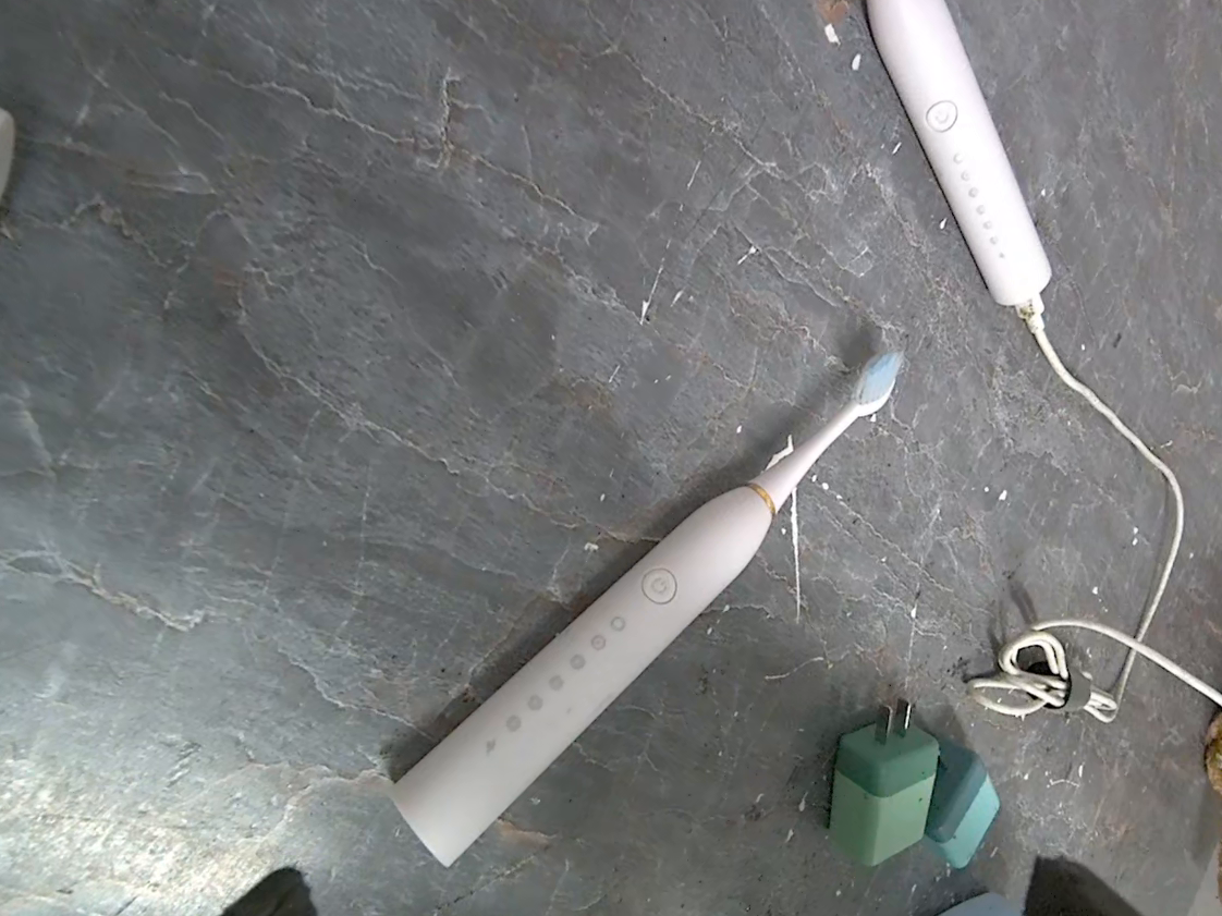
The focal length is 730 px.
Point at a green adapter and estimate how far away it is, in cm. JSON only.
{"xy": [887, 761], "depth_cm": 30.0}
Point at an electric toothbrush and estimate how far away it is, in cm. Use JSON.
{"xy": [457, 789], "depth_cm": 18.8}
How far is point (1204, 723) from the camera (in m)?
0.627
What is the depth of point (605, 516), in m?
0.225
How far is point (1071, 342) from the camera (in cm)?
37.4
